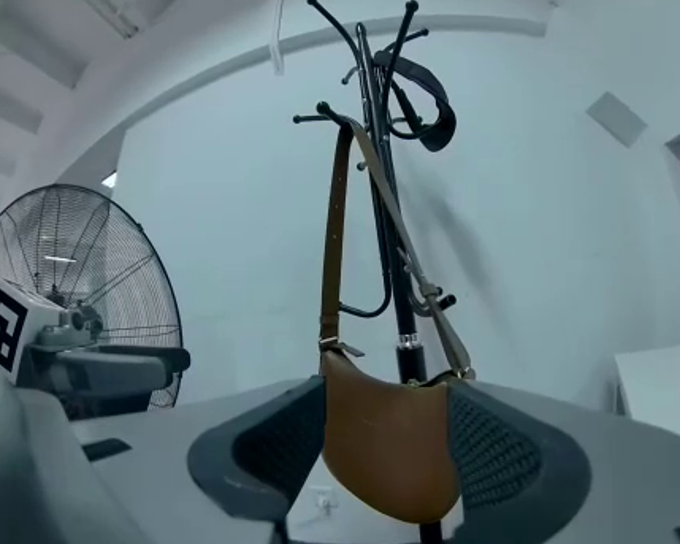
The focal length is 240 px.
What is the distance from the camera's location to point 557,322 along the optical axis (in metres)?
0.542

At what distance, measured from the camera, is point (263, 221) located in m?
0.773

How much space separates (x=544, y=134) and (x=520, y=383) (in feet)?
2.770

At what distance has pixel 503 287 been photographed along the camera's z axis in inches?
23.29

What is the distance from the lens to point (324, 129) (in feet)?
2.456

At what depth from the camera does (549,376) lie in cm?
53.6

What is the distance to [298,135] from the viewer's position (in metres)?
0.769

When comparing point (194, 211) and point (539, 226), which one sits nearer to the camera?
point (539, 226)

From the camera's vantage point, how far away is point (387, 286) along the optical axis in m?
0.410

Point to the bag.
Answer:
(381, 409)

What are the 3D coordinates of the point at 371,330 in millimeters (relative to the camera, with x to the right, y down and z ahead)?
(88, 169, 672)

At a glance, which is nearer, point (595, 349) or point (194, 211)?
point (595, 349)

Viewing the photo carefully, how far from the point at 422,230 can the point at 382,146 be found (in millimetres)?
325

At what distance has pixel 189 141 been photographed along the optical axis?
0.895m

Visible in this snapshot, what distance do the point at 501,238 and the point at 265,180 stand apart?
78.5 centimetres

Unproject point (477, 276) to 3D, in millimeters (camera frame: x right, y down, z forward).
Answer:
(391, 17, 611)

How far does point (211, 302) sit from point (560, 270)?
1.148 meters

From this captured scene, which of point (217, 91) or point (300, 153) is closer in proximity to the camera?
point (300, 153)
